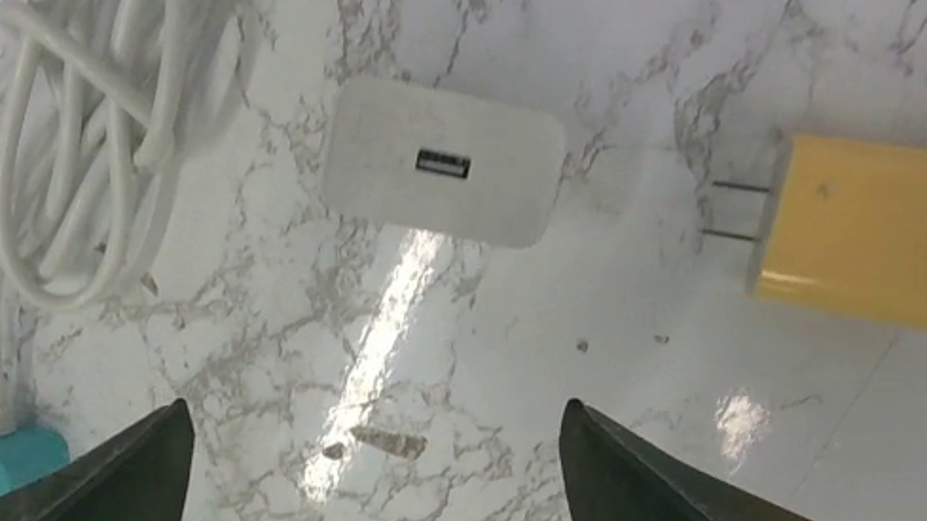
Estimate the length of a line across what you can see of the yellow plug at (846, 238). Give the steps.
Actual size ~ 4.1 cm
Edge pixels: (837, 314), (858, 141)
Apparent size = sqrt((858 - 837)**2 + (314 - 141)**2) = 174 px
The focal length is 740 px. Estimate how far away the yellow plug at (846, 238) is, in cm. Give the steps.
Distance from the camera = focal length * actual size / apparent size = 740 * 4.1 / 174 = 17.4 cm
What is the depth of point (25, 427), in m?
0.305
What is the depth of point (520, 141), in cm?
16.7
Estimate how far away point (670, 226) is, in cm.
21.2
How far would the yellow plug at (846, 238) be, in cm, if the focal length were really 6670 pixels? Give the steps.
Distance from the camera = focal length * actual size / apparent size = 6670 * 4.1 / 174 = 157.2 cm
